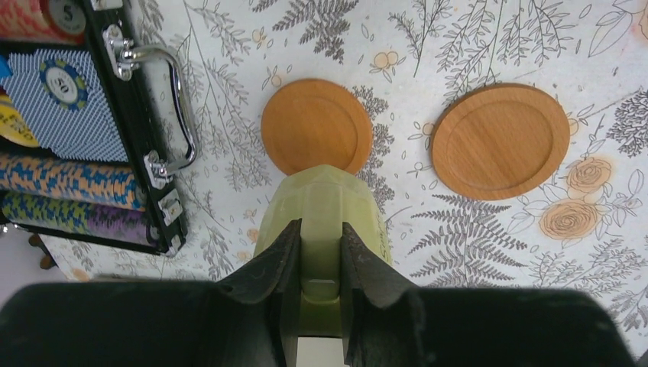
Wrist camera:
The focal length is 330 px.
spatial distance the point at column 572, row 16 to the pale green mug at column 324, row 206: 18.7 cm
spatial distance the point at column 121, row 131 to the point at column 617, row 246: 40.3 cm
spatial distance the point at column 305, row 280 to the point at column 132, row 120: 21.5 cm
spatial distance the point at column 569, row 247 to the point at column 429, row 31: 21.1 cm
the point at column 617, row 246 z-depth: 26.0 cm
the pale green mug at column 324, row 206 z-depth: 14.0 cm
